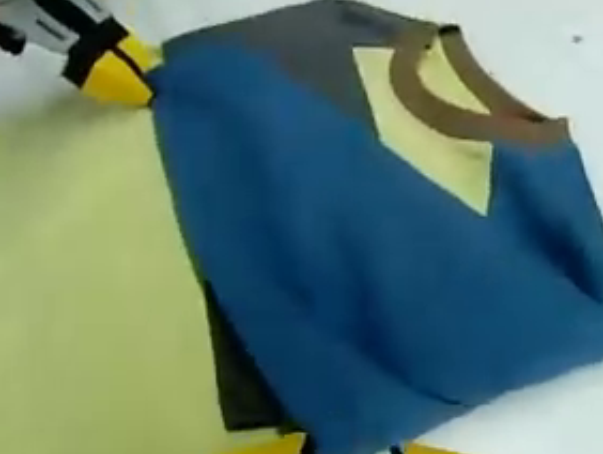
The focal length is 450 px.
Please tell me the depth of the spot at column 535, row 165 as seen from the camera.
0.199 m
Give me the range from the camera to the spot at column 214, row 127.
0.262 m
Which one is deeper in the image, the spot at column 475, row 296 or the spot at column 129, row 195?
the spot at column 129, row 195
what is distance of the spot at column 418, row 333 to the camera
0.154 m
